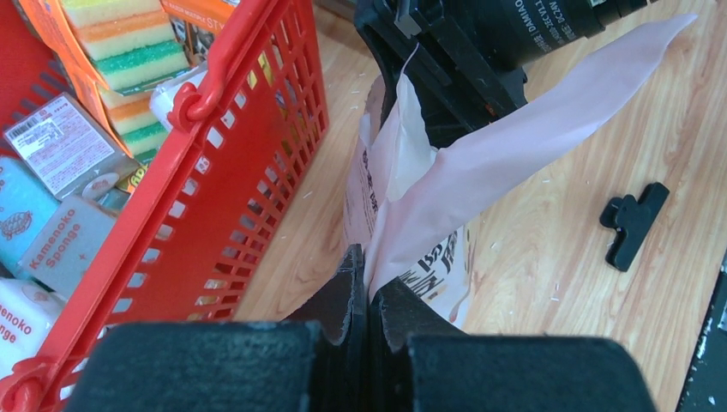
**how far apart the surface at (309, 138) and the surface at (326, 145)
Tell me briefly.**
approx 0.052 m

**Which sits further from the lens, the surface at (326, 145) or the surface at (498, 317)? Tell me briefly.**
The surface at (326, 145), by depth.

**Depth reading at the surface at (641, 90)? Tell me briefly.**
It's roughly 0.411 m from the lens.

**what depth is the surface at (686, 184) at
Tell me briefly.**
Depth: 0.380 m.

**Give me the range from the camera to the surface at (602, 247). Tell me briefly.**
Roughly 0.373 m.

